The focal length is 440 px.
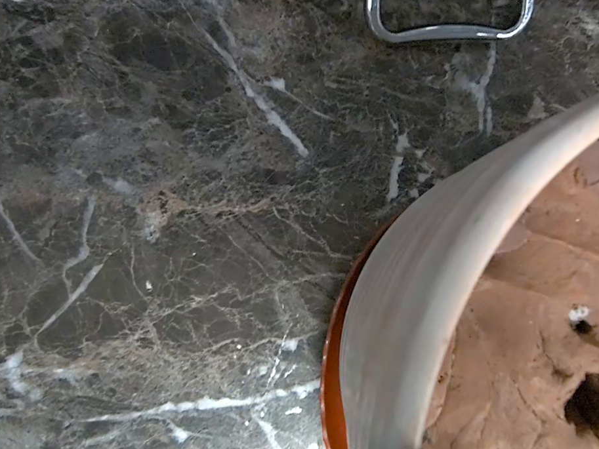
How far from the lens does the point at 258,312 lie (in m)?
0.259

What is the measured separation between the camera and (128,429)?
0.847 ft

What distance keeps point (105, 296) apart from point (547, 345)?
0.226 meters

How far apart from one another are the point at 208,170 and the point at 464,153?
0.151m

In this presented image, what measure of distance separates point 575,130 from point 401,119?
19.5cm

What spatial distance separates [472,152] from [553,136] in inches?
7.80

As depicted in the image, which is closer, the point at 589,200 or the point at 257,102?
the point at 589,200

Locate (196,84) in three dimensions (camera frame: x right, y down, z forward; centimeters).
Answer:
(-5.4, -7.4, 26.6)

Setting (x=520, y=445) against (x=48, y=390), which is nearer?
(x=520, y=445)

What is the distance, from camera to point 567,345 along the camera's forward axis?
110 mm

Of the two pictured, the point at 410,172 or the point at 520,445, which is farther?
the point at 410,172

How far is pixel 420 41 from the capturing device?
263 mm

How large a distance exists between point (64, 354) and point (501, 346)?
23.1cm

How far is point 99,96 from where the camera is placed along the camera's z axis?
267mm

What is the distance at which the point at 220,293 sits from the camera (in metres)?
0.260

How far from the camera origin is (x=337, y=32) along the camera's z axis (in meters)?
0.266

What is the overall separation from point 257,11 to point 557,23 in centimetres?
19.0

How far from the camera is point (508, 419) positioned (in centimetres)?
11.2

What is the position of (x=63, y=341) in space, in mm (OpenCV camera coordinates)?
(-119, 58, 261)

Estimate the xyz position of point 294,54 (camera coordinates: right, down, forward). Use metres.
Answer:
(0.000, -0.093, 0.266)

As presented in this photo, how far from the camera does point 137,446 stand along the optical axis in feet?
0.845
